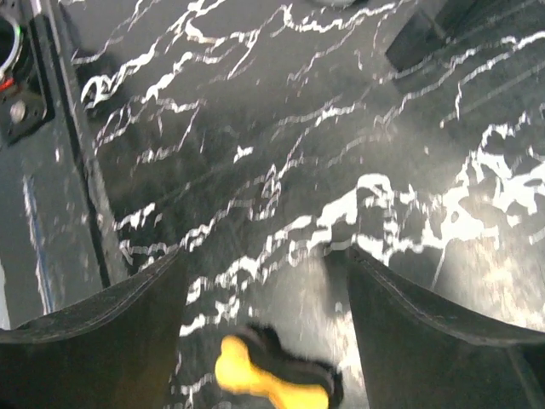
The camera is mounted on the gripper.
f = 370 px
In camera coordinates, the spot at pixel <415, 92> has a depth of 23 cm.
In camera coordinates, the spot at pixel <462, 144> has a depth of 21 cm.
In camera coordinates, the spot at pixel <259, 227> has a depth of 26 cm.
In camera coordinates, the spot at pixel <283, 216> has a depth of 25 cm.
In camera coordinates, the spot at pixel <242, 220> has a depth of 26 cm.
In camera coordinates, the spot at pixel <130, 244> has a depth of 30 cm.
